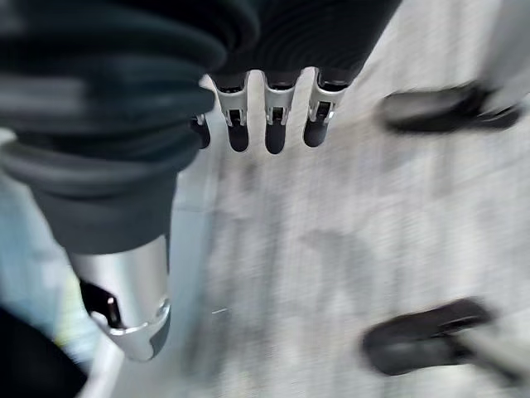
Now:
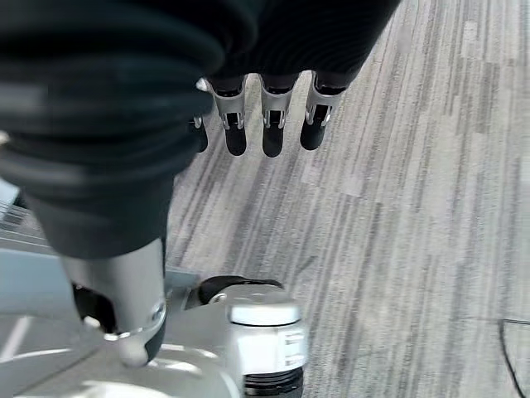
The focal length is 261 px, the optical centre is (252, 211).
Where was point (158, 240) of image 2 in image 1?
on the gripper
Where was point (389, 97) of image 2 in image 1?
out of view
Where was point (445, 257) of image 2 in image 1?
out of view
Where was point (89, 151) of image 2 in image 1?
on the gripper
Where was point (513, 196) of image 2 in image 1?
out of view
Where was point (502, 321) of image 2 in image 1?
out of view
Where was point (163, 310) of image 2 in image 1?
on the gripper
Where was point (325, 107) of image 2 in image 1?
on the gripper
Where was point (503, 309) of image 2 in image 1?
out of view
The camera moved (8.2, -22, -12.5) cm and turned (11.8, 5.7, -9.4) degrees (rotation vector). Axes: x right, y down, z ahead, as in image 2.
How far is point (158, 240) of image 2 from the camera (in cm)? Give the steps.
Same point in image 1: it moves with the camera, so can't triangulate
Depth by eye ≈ 6.9 cm
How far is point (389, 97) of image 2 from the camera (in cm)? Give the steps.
Same point in image 1: out of view, so can't triangulate
Depth by eye ≈ 65.8 cm
